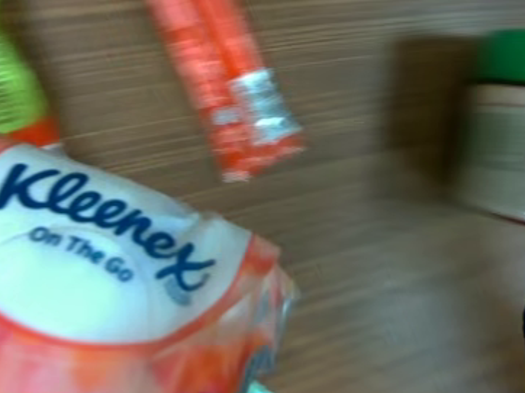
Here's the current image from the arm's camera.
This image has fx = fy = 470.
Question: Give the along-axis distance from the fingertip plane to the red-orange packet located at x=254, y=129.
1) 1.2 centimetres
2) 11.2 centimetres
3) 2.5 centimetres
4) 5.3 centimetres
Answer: 2

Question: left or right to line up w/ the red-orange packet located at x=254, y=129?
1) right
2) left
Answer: 2

